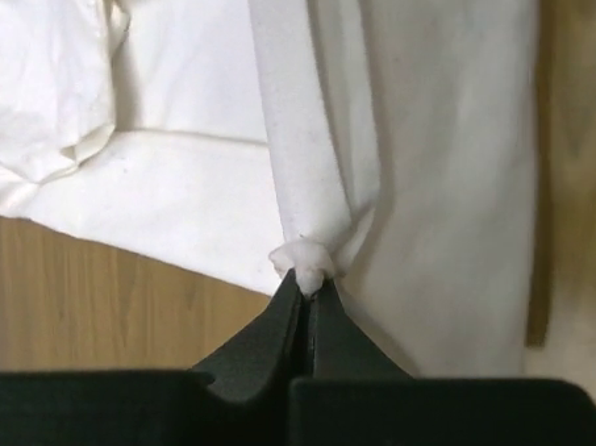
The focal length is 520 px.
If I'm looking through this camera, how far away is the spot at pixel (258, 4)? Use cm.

Looks like 14.5 cm.

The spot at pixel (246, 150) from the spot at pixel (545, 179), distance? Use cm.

About 15.1 cm, straight-line.

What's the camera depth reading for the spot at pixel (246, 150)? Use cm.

27.5 cm or so.

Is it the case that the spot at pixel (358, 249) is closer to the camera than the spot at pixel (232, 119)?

yes

